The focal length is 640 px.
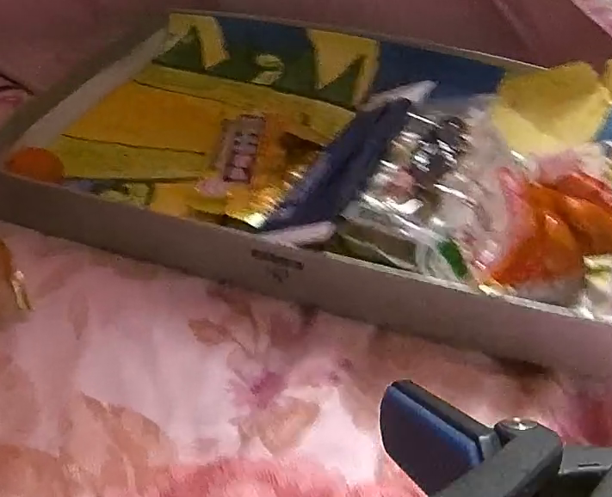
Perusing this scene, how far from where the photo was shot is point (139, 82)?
0.460m

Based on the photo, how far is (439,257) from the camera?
28.1cm

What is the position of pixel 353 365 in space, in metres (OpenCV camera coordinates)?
(0.021, 0.049, 0.270)

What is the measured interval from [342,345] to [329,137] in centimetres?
14.2

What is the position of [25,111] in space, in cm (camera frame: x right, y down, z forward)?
(-17.0, -8.5, 36.1)

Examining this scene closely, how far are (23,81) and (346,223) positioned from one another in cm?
31.4

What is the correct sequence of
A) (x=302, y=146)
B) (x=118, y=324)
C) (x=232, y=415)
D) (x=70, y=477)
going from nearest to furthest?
1. (x=70, y=477)
2. (x=232, y=415)
3. (x=118, y=324)
4. (x=302, y=146)

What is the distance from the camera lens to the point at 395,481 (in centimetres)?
23.3

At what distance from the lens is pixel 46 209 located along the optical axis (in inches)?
12.16

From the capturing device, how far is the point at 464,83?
17.75 inches

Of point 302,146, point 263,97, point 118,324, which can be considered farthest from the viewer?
point 263,97

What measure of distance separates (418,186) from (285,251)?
0.254 feet

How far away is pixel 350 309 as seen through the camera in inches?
11.25

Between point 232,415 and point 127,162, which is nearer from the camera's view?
point 232,415

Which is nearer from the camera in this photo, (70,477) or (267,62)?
(70,477)

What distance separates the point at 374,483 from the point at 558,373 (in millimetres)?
104

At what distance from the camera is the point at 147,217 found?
289mm

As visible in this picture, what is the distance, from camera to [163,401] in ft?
0.815

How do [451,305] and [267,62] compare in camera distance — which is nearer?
[451,305]

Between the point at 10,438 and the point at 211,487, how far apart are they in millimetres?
81

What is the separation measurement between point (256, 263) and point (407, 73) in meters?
0.242

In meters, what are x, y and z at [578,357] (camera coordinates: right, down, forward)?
(0.122, 0.047, 0.264)

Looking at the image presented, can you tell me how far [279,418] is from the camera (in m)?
0.246
